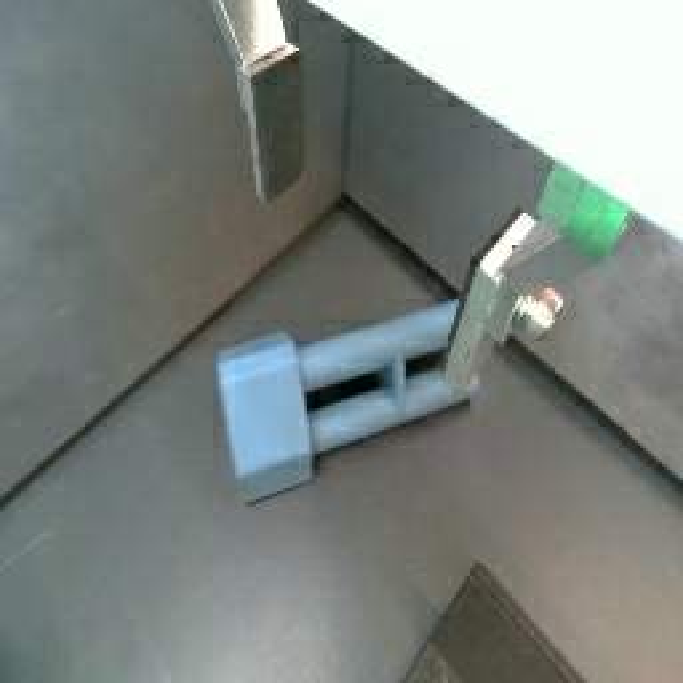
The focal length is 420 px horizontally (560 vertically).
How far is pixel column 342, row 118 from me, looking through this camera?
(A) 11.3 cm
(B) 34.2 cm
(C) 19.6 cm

(B)

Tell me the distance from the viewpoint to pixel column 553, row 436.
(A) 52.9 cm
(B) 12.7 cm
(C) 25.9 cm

(C)

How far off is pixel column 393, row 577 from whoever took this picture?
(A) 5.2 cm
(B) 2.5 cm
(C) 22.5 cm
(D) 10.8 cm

(C)

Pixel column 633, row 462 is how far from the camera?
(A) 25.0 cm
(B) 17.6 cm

(A)

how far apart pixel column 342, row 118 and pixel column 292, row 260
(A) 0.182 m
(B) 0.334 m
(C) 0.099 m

(C)

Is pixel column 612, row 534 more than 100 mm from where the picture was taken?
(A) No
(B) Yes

(B)

